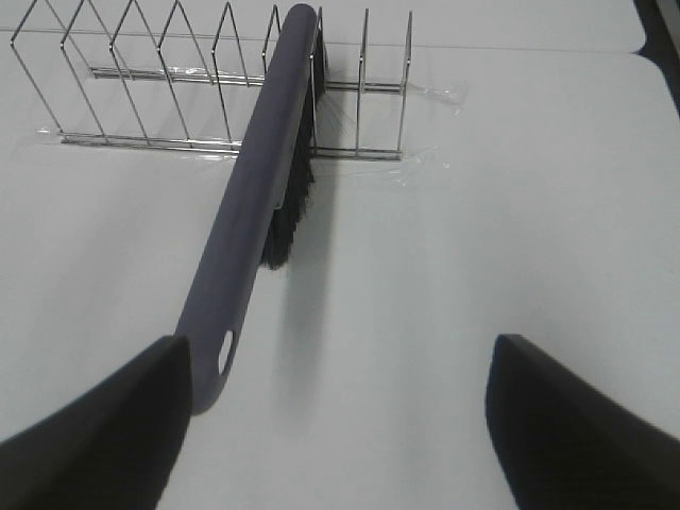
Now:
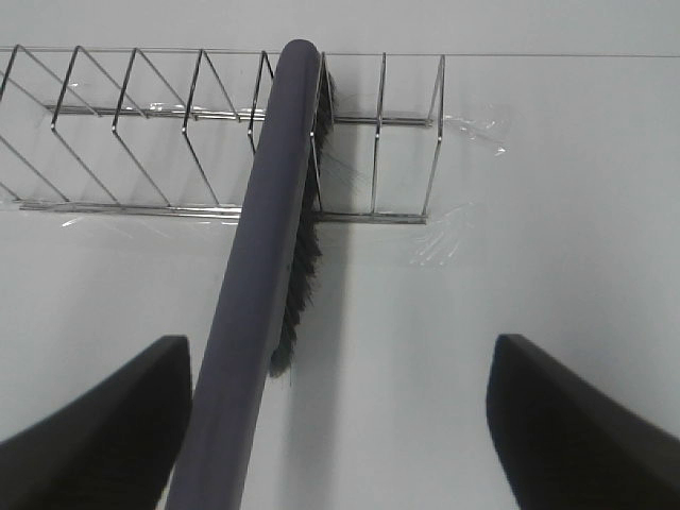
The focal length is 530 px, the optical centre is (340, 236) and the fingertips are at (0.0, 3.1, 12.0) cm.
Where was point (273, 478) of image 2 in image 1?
[271, 345]
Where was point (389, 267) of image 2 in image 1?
[371, 191]
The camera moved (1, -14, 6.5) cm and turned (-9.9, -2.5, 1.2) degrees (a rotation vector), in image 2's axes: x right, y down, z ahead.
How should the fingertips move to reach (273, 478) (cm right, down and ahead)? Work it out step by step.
Same point in image 1: (271, 345)
Lens distortion: small
With the camera's turn undone = (271, 345) rotated by (9.9, 2.5, -1.2) degrees = (297, 253)
Parallax in y = 253 - 478 = -225 px
Pixels from centre = 253 - 236 = 17 px
Depth = (focal length * move down - pixels from centre * move ahead) / parallax = (530 * (-14) - 17 * 6.5) / (-225) = (-7420 - 110.5) / (-225) = -7530.5 / (-225) = 33.5 cm
Right of the camera: about -4.2 cm
Down from the camera: about 15.1 cm
Offset = (right, down, depth) - fingertips = (-4.2, 15.1, 33.5) - (0.0, 3.1, 12.0) = (-4.2, 12.0, 21.5) cm
Between the fingers? no
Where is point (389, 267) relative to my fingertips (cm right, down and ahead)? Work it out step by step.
Same point in image 1: (371, 191)
Lens distortion: small
With the camera's turn undone = (371, 191) rotated by (9.9, 2.5, -1.2) degrees = (394, 95)
Parallax in y = 95 - 267 = -172 px
Pixels from centre = 95 - 236 = -141 px
Depth = (focal length * move down - pixels from centre * move ahead) / parallax = (530 * (-14) - (-141) * 6.5) / (-172) = (-7420 - (-916.5)) / (-172) = -6503.5 / (-172) = 37.8 cm
Right of the camera = (x - centre x) * depth / focal length = (389 - 340) * 37.8 / 530 = 3.5 cm
Down from the camera = (y - centre y) * depth / focal length = (267 - 236) * 37.8 / 530 = 2.2 cm
Offset = (right, down, depth) - fingertips = (3.5, 2.2, 37.8) - (0.0, 3.1, 12.0) = (3.5, -0.9, 25.8) cm
Between the fingers? no
